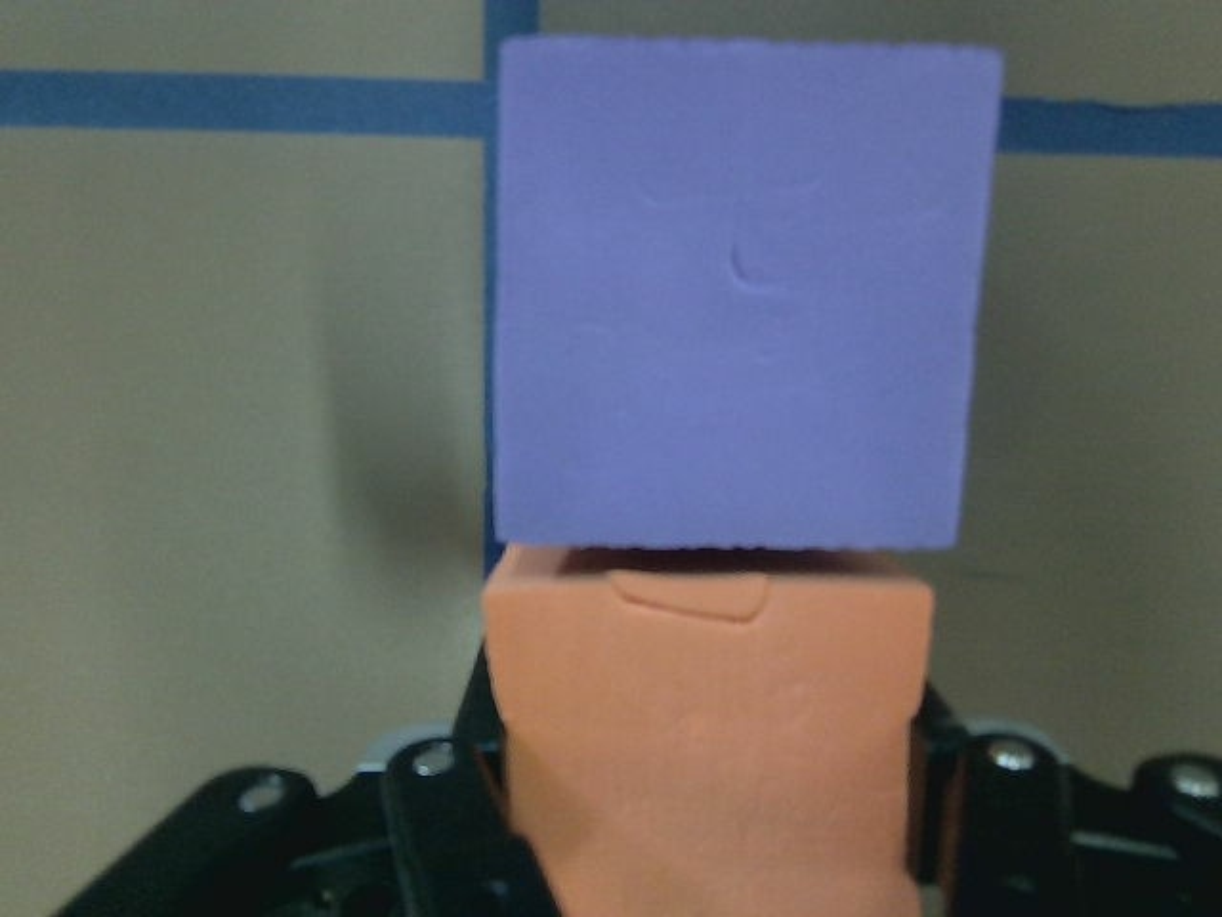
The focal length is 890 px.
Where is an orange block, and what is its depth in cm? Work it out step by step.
Pixel: (707, 726)
Edge pixels: (504, 731), (909, 738)
Size in pixels = √((909 - 504)² + (738 - 731)²) = 405 px
True size ≈ 5.4 cm
Distance from the camera = focal length × true size / size in pixels = 890 × 5.4 / 405 = 11.9 cm
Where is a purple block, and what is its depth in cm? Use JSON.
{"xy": [745, 287], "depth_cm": 10.1}
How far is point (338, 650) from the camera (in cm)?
17.3
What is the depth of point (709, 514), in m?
0.10
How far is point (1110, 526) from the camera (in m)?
0.17
